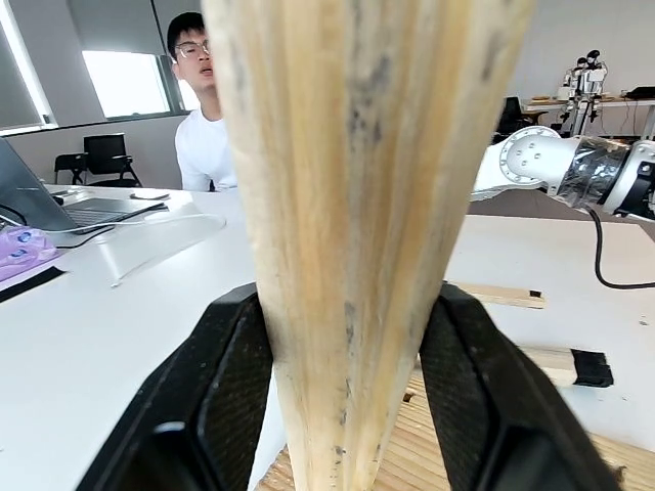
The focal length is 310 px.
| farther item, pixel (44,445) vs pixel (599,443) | Pixel (44,445) |
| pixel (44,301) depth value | 45 cm |
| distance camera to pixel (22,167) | 64 cm |
